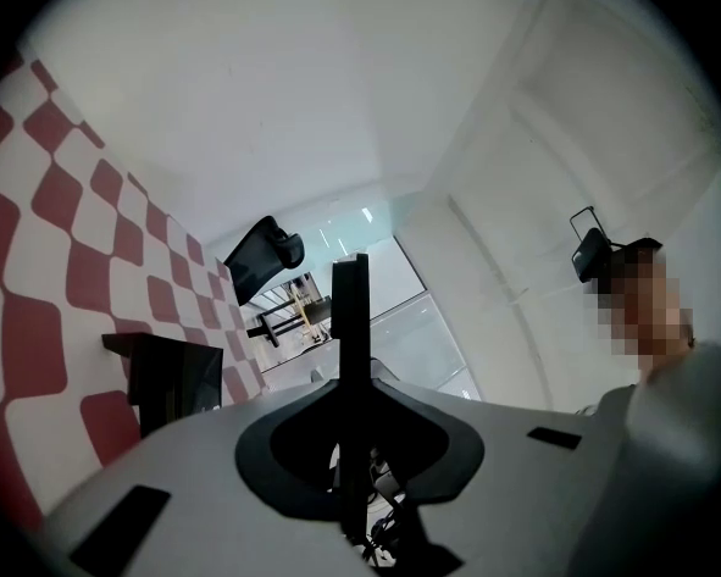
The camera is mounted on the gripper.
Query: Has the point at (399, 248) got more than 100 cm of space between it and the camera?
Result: Yes
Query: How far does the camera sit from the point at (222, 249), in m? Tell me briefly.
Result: The point at (222, 249) has a depth from the camera of 1.145 m.
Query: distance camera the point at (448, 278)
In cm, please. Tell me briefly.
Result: The estimated depth of the point at (448, 278) from the camera is 229.2 cm.
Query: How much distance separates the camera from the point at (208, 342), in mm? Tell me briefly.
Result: Relative to the camera, the point at (208, 342) sits at a depth of 299 mm.
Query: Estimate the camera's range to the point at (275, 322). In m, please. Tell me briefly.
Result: From where the picture was taken, the point at (275, 322) is about 3.289 m away.
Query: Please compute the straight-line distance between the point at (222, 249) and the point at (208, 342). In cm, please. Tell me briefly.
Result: The estimated distance from the point at (208, 342) to the point at (222, 249) is 116.9 cm.
